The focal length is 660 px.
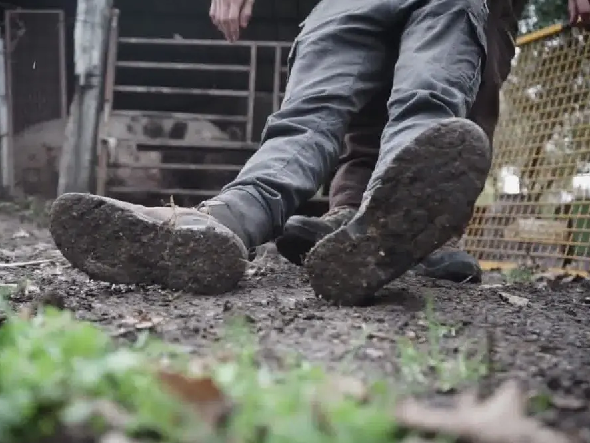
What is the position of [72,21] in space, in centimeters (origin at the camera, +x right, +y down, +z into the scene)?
(-154, -138, 449)

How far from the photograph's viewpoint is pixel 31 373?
562 mm

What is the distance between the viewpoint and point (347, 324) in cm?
107

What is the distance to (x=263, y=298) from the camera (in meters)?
1.32

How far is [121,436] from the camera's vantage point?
0.52 meters

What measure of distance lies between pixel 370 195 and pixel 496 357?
36cm

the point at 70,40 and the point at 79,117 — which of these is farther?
the point at 70,40

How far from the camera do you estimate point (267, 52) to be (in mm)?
4621

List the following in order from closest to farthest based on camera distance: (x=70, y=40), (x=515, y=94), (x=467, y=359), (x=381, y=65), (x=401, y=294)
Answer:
(x=467, y=359) → (x=401, y=294) → (x=381, y=65) → (x=515, y=94) → (x=70, y=40)

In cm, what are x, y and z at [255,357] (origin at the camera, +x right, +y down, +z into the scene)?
(-5, 18, 85)

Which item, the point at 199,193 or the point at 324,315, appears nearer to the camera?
the point at 324,315

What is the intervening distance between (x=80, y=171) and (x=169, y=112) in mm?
996

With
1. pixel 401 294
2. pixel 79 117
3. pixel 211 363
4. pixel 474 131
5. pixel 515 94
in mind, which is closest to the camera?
pixel 211 363

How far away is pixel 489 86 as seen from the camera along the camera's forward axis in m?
2.07

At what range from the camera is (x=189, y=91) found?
4.07 metres

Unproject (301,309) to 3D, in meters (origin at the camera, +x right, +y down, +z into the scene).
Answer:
(0.01, 0.16, 1.20)

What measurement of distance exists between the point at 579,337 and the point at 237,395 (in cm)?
74

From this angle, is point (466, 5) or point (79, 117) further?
point (79, 117)

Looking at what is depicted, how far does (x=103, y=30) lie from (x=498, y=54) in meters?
2.40

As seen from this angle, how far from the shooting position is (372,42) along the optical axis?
163 centimetres

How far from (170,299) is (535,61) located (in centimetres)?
232

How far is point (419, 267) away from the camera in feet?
6.05

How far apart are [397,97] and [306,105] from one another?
9.0 inches
